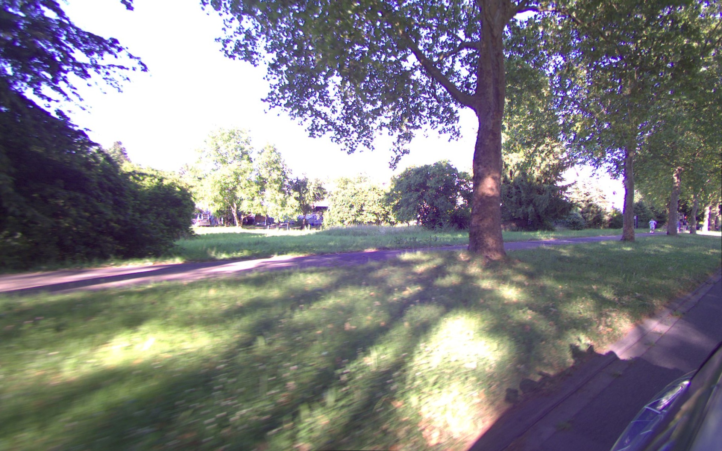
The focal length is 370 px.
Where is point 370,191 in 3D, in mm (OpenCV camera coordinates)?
(1935, -3998, 51366)

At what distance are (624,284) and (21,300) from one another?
10.2 m

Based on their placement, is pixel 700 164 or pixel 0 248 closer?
pixel 0 248

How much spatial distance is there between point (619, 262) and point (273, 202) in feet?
134

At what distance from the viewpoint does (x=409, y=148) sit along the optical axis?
17.3 metres

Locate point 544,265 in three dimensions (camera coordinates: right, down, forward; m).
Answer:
(4.58, 1.04, 9.07)

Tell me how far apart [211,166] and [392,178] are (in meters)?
26.3

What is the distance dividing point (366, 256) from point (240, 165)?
3767 centimetres

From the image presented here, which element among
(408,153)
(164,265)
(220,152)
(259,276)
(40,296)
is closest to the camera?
(40,296)

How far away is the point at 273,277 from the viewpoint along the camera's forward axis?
692cm

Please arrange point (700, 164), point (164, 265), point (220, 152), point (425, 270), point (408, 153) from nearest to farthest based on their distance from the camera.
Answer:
1. point (425, 270)
2. point (164, 265)
3. point (408, 153)
4. point (700, 164)
5. point (220, 152)

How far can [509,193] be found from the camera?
1810 inches

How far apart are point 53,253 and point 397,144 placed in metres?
12.4

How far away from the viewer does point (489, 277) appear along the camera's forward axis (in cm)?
770

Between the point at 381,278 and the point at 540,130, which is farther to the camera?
the point at 540,130

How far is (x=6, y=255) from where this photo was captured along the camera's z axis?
28.3 ft

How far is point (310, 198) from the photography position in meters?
54.4

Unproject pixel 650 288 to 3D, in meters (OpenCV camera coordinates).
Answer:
(5.79, 1.28, 7.34)

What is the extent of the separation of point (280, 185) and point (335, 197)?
25.5ft

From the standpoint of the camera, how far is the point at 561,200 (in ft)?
134

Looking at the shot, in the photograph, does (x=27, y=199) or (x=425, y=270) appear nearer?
(x=425, y=270)

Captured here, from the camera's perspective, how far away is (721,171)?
32.4 meters

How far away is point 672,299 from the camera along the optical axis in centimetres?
680
